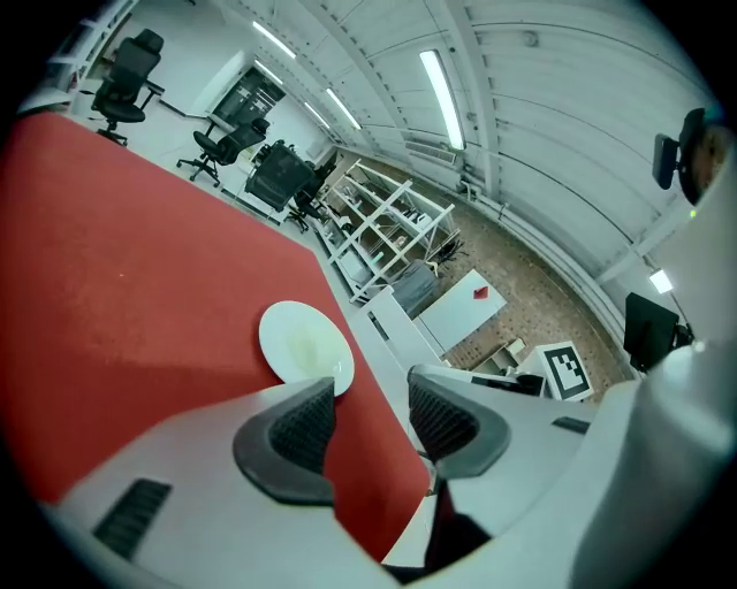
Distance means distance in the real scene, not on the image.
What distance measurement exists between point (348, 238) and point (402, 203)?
1.179 meters

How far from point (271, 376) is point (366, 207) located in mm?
3735

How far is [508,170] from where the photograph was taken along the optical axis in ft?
5.073

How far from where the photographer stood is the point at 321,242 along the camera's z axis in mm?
3276

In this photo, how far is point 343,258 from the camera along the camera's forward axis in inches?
104.59

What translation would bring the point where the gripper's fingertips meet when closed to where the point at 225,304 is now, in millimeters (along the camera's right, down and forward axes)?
(-166, -42, 53)

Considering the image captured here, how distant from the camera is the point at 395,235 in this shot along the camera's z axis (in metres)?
2.945

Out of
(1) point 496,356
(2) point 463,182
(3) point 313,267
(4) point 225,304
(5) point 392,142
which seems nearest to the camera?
(4) point 225,304

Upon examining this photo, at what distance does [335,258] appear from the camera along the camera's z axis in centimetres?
274.2

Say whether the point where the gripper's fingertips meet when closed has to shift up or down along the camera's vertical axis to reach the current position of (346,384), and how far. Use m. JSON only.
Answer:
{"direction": "down", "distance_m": 0.065}

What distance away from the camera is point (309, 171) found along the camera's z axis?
1459 mm

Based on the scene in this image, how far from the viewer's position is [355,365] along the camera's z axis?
0.279 meters

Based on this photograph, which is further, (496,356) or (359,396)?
(496,356)

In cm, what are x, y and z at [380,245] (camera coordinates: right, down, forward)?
(24.5, -87.1, 302.7)

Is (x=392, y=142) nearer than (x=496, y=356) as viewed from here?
No

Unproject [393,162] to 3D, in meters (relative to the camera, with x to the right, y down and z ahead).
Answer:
(0.627, -3.129, 3.528)

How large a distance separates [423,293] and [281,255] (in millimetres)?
1957

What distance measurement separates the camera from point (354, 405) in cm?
21.0

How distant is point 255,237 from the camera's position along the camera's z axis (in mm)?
299

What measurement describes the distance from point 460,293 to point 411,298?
59.4cm

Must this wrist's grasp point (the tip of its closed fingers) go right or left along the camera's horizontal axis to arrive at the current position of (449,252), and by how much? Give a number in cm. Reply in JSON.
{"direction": "right", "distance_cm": 105.4}

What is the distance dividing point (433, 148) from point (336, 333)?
3.177 metres

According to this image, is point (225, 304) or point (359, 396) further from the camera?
point (359, 396)

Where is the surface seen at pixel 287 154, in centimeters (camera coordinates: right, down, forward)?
(-72.3, -127.6, 125.2)

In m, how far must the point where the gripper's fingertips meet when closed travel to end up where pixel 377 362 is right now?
0.515

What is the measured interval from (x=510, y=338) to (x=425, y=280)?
1308 millimetres

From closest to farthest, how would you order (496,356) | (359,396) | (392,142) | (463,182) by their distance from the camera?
(359,396)
(496,356)
(463,182)
(392,142)
